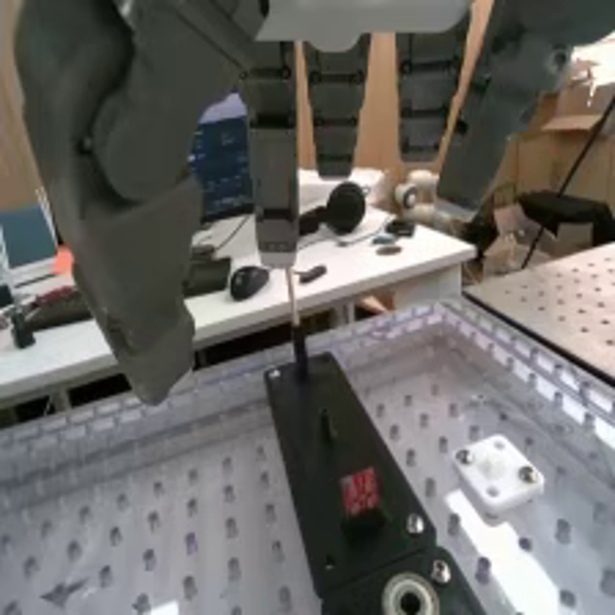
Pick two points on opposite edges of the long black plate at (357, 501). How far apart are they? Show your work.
Actual size ≈ 6.8 cm
Edge pixels: (302, 534), (402, 476)
Size in the image = √((402 − 302)² + (534 − 476)²) = 116 px
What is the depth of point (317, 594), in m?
0.191
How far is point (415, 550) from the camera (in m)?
0.196
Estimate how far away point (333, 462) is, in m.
0.256
